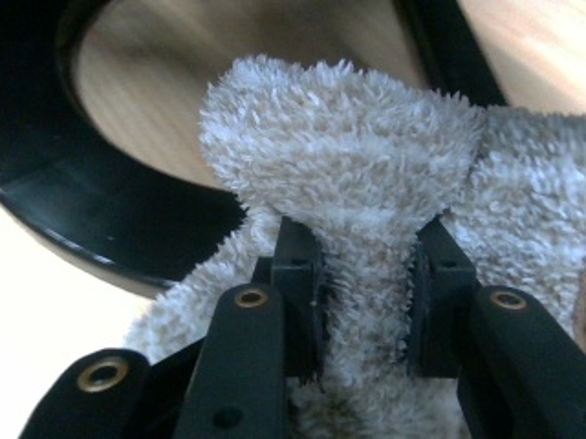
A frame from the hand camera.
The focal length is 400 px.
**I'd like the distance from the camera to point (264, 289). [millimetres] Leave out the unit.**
73

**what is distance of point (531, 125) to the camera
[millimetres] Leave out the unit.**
100

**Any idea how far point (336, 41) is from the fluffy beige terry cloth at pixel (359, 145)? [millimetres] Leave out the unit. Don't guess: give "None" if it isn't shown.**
140

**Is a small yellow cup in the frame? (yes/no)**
No

